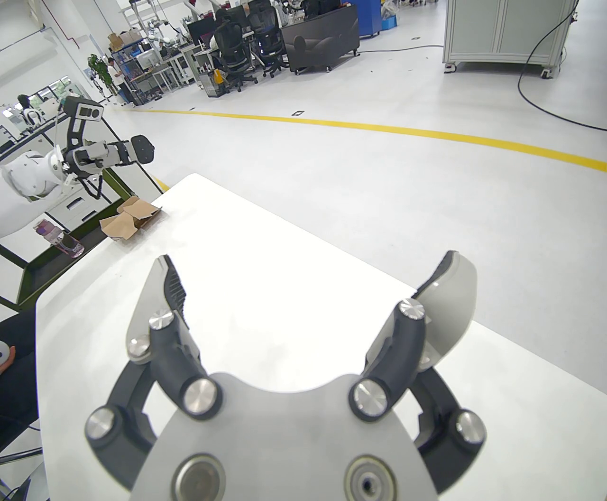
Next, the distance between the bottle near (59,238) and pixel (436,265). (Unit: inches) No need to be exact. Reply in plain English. 60 inches
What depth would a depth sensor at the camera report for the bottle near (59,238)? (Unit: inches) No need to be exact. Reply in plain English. 31 inches from the camera.
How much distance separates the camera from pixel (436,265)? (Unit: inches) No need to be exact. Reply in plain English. Depth: 38 inches.
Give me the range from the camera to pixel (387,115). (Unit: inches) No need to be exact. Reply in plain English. I'd say 78 inches.
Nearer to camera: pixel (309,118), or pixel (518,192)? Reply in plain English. pixel (518,192)
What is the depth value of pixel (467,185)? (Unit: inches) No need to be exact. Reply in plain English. Roughly 48 inches from the viewpoint.
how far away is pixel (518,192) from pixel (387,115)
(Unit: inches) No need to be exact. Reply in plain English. It's about 50 inches.
